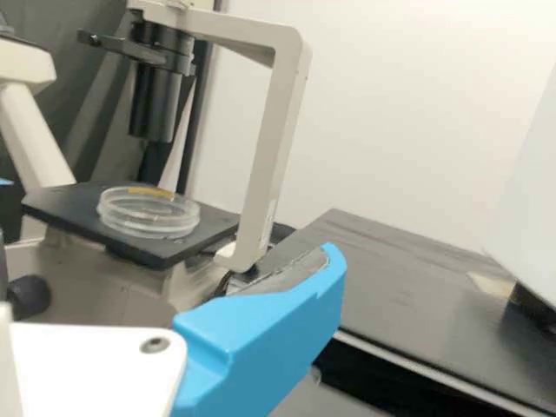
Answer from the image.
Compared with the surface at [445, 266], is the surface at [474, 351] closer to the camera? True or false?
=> true
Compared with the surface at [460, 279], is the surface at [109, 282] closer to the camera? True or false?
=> true
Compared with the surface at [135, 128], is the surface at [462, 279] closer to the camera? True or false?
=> false
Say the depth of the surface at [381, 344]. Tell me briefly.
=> I'd estimate 329 millimeters.
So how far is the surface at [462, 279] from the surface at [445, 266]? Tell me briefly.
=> They're about 47 millimeters apart.
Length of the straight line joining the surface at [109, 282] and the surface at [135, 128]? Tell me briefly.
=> About 149 millimeters.
